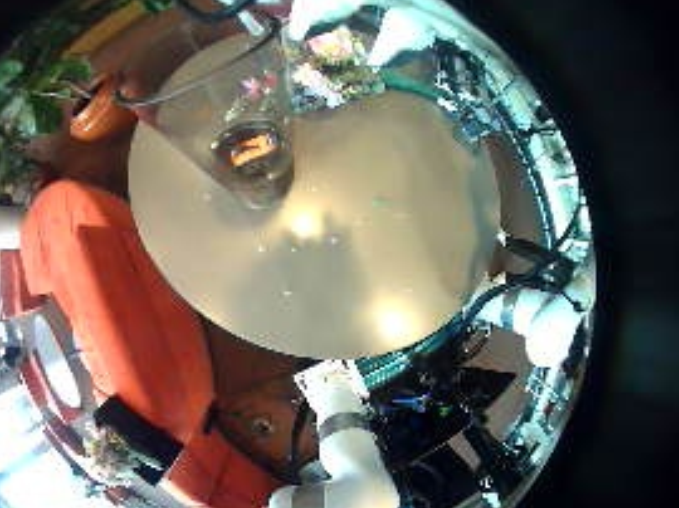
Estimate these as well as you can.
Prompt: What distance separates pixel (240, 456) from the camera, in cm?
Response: 83.7 cm

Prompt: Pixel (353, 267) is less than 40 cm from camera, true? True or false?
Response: true

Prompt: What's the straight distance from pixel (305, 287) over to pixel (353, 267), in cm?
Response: 8.7 cm

